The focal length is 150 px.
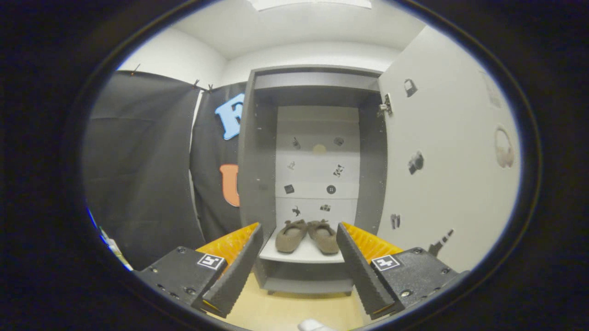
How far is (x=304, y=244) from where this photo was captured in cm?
42.9

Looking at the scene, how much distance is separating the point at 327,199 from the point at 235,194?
531mm

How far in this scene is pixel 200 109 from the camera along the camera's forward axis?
872 mm

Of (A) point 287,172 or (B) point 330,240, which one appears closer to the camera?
(B) point 330,240

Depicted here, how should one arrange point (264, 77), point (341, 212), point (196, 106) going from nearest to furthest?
point (264, 77)
point (341, 212)
point (196, 106)

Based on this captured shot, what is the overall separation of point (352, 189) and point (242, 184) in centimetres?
44.1

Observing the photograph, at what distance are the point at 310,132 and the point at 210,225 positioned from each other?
0.928m

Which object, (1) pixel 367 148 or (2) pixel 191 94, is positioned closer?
(1) pixel 367 148

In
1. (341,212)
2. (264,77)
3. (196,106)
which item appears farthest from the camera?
(196,106)

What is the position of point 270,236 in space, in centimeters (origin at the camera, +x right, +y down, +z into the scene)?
(-10.6, 29.7, 48.8)

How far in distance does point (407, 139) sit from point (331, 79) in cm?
28.4

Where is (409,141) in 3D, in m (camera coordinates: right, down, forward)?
(0.224, -0.061, 0.234)

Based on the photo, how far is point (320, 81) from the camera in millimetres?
355

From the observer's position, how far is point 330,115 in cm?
59.1

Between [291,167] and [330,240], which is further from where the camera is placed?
[291,167]

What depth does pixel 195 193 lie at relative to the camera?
83.4cm

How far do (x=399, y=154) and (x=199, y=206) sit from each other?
1132 mm

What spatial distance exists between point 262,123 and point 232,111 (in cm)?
61.1

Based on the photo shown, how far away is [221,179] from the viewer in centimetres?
82.1

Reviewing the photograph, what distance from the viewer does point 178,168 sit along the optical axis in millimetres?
731

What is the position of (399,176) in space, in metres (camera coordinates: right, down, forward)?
(0.224, 0.023, 0.275)

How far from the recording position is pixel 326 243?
37.2 centimetres

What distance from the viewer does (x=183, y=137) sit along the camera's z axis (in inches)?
30.23
